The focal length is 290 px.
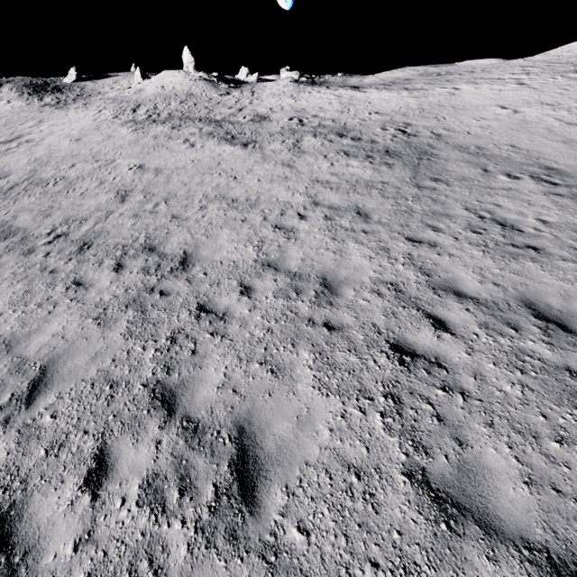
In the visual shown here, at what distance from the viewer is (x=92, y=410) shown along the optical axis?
4527mm

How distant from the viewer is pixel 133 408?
14.7ft

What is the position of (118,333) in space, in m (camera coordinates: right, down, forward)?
(-3.50, 0.92, 5.95)

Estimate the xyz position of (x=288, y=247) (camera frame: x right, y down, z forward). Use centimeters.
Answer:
(1, -118, 827)

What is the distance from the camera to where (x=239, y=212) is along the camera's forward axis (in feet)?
34.6

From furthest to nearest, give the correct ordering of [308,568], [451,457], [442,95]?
[442,95] > [451,457] > [308,568]

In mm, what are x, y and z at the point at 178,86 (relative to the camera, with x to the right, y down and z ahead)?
(-14476, -26747, 38125)

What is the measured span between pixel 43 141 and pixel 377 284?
31.6m

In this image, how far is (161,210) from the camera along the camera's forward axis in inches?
447

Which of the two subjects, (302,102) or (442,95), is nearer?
(442,95)

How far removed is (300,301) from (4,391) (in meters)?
5.56

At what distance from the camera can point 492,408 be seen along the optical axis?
400 centimetres

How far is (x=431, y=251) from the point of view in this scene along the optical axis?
749 cm

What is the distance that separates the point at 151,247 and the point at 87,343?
4.05 meters

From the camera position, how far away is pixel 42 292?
7.51 meters

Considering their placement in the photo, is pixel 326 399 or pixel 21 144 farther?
pixel 21 144

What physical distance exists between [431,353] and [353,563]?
3.12 m

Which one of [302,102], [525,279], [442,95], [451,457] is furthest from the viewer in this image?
[302,102]

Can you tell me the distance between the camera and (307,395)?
441cm

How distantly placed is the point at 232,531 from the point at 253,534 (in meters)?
0.24

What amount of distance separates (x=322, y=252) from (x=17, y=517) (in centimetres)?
712

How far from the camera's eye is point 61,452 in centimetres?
404

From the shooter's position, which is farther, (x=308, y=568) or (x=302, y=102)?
(x=302, y=102)
